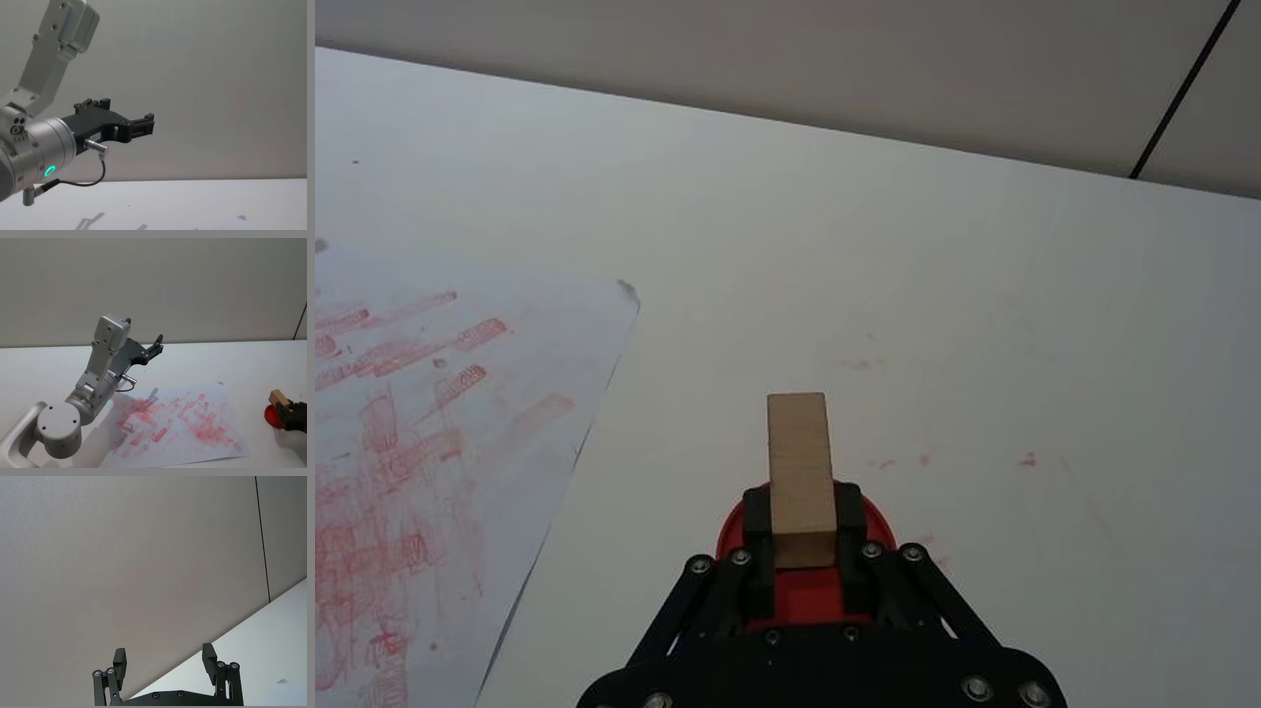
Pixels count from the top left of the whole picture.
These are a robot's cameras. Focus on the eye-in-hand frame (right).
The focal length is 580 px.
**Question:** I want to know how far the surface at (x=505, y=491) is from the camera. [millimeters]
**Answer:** about 224 mm

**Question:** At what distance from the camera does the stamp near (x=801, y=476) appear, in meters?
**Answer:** about 0.16 m

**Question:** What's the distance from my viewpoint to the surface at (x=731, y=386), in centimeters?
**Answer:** about 26 cm

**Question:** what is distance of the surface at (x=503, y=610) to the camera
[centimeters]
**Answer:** about 20 cm

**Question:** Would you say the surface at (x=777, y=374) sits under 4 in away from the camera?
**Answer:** no

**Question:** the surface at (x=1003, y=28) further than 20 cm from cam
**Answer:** yes

